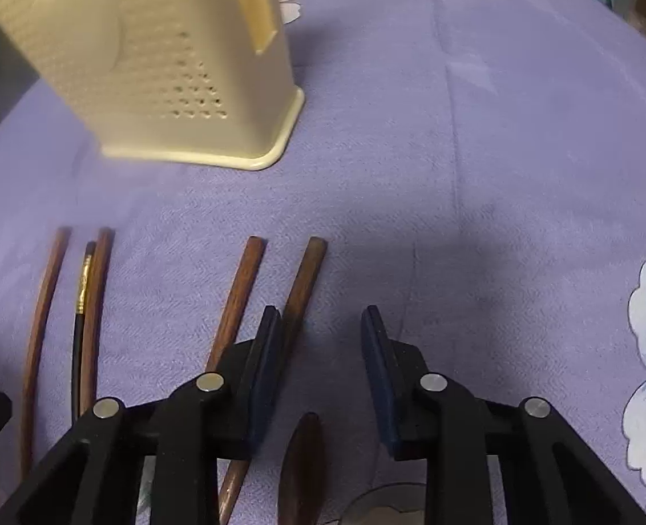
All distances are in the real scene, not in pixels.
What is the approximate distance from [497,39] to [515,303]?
18.6 centimetres

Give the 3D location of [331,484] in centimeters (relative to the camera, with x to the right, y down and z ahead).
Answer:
(0.3, 8.1, 11.0)

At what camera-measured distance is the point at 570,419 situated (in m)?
0.10

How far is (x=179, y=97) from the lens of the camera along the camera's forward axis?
0.13 metres

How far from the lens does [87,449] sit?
0.186 feet

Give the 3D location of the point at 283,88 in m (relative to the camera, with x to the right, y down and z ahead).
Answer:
(-0.020, -0.085, 0.157)

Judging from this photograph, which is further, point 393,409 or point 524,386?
point 524,386

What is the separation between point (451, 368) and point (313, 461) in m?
0.06

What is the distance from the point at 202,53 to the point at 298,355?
117 millimetres

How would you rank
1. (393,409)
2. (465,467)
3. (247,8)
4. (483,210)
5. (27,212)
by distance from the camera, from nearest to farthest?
(465,467) → (393,409) → (247,8) → (483,210) → (27,212)

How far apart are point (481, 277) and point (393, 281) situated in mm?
36

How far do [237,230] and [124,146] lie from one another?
102mm

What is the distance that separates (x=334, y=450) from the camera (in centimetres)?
11.5

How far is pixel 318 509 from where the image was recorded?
0.10 meters

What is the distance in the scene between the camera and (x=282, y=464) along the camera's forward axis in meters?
0.11

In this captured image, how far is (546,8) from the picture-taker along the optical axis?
0.20 meters

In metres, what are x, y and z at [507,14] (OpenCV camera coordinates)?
(0.147, -0.190, 0.196)

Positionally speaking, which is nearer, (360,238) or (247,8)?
(247,8)

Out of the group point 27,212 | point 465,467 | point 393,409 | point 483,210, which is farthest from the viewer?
point 27,212

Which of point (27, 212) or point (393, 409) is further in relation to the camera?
point (27, 212)

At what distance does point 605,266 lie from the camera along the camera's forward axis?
0.12 metres

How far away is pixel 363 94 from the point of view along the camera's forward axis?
0.584 ft
